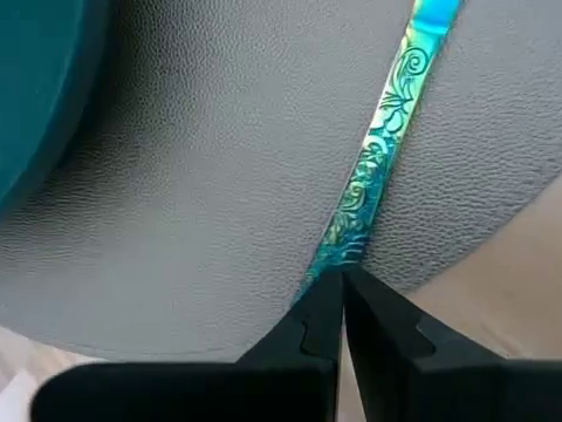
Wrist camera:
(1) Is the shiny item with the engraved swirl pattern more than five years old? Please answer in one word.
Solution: Unknown
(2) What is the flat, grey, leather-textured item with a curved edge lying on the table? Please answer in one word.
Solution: Placemat
(3) Which is at less depth: pixel (299, 137) or pixel (67, 203)?
Solution: Pixel (299, 137)
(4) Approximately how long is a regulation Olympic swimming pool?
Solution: Fifty metres
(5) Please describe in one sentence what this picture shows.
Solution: A black gripper is positioned at the end of a shiny blue-green handle with an engraved swirl pattern, which lies on a grey, leather-textured surface beside the edge of a teal object.
(6) is pixel (385, 122) behind pixel (218, 137) depth-wise
Solution: No
